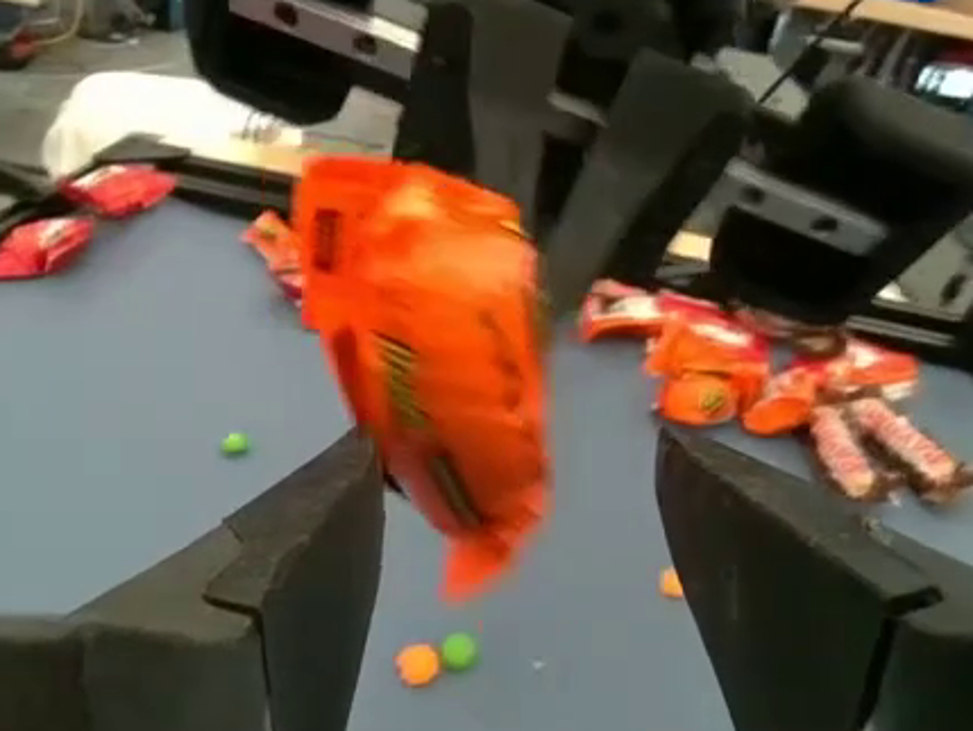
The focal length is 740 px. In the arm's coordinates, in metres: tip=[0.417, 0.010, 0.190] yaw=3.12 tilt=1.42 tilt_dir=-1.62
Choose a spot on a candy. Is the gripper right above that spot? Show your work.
Candy: pixel (425, 373)
Spot straight below the gripper: (520, 473)
Error right in the picture: about -0.017 m
Error up in the picture: about -0.002 m
Picture right, in the arm's axes = (cos(yaw), sin(yaw)) = (cos(3.12), sin(3.12)) = (-1.000, 0.022)
Picture up, in the arm's axes = (-sin(yaw), cos(yaw)) = (-0.022, -1.000)
Move = error right * picture right + error up * picture up = -0.017 * (-1.000, 0.022) + (-0.002) * (-0.022, -1.000) = (0.017, 0.002) m
New position = tip + move = (0.417, 0.010) + (0.017, 0.002) = (0.434, 0.012) m
Length of the move = sqrt(0.017^2 + 0.002^2) = 0.017 m
Lined up (within 0.02 m)? 0.017 < 0.02, so yes
